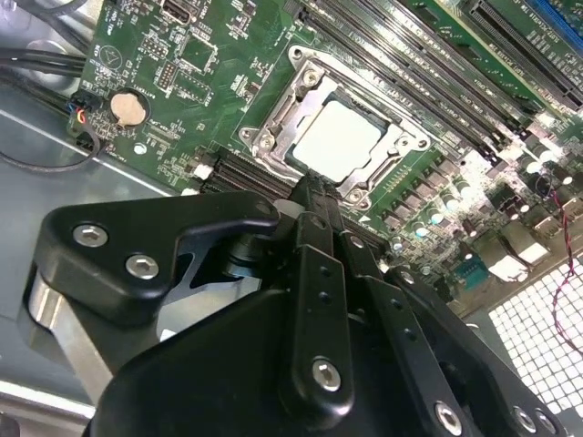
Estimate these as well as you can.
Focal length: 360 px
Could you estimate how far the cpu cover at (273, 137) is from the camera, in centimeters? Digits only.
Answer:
21.8
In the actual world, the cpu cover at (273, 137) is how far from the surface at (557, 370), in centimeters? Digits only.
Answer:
21.5
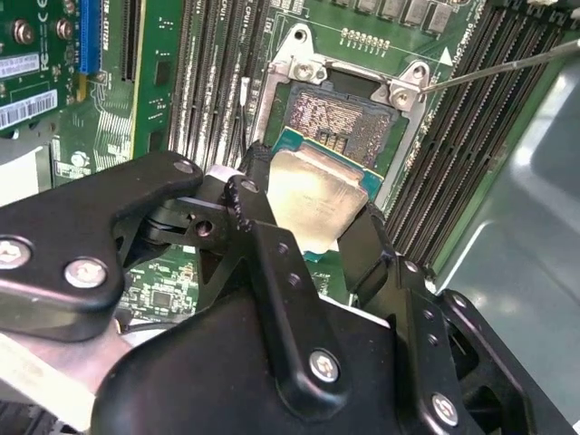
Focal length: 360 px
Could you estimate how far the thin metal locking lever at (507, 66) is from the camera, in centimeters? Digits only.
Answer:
11.6
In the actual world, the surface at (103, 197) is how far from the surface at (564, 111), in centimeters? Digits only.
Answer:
19.2
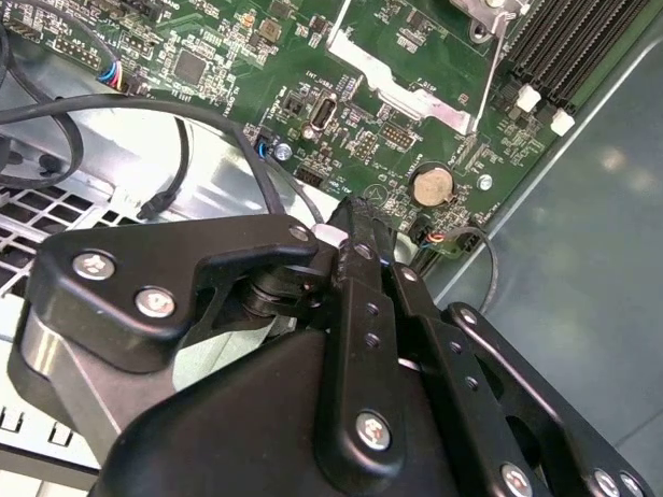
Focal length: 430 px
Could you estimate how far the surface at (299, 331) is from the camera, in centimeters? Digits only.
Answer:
8.6
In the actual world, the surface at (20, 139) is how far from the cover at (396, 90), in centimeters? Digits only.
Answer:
18.2
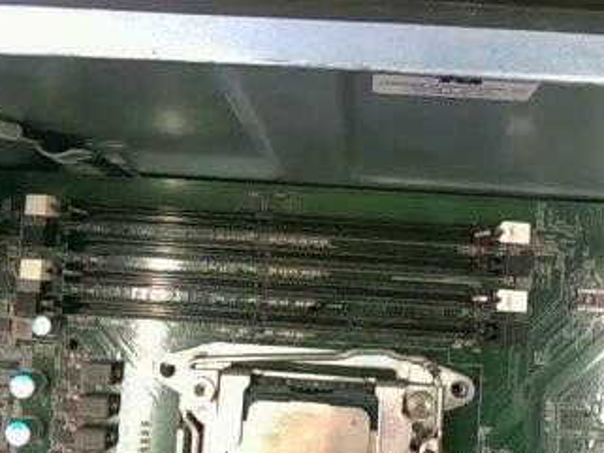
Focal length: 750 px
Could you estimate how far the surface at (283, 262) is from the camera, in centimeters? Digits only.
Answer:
24.2
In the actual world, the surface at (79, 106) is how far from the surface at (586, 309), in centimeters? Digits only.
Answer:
16.5
